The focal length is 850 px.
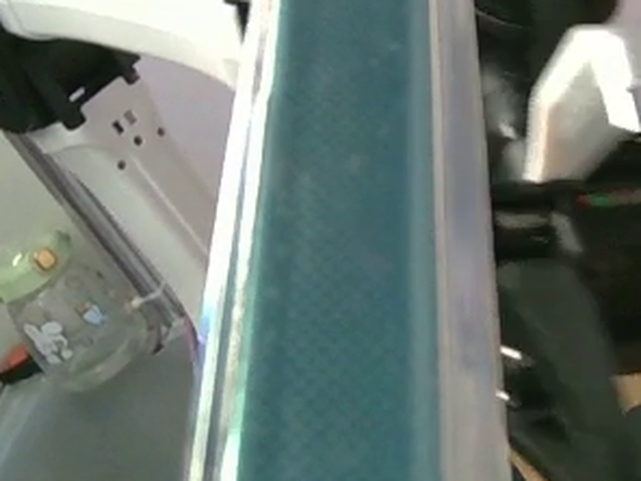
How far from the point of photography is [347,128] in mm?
67

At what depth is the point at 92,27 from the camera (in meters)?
0.41

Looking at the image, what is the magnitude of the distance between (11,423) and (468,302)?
102.4 cm

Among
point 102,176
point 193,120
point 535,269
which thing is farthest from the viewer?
point 193,120

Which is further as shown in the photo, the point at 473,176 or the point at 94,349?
the point at 94,349

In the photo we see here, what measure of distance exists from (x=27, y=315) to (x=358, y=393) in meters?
0.93

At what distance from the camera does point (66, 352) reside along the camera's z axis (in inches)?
37.17

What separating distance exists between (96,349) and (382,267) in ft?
3.05

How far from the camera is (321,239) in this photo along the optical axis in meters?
0.06

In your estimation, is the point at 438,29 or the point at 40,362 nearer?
the point at 438,29

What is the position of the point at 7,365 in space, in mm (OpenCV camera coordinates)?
(-384, 152, 1092)

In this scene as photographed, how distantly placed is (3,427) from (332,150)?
1025mm

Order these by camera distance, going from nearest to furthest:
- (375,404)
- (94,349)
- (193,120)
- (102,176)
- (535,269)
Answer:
1. (375,404)
2. (535,269)
3. (102,176)
4. (193,120)
5. (94,349)

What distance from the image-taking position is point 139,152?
20.38 inches

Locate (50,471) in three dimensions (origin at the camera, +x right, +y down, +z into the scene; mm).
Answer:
(-266, 228, 882)

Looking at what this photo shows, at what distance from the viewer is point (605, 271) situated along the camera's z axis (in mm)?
222

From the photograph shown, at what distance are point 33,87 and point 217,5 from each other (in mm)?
177

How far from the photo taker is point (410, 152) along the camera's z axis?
66 mm

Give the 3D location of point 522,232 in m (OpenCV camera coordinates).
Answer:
(0.055, -0.002, 0.227)

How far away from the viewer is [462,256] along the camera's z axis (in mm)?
62

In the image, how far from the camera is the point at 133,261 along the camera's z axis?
0.95m

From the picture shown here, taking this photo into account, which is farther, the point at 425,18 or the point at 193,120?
the point at 193,120
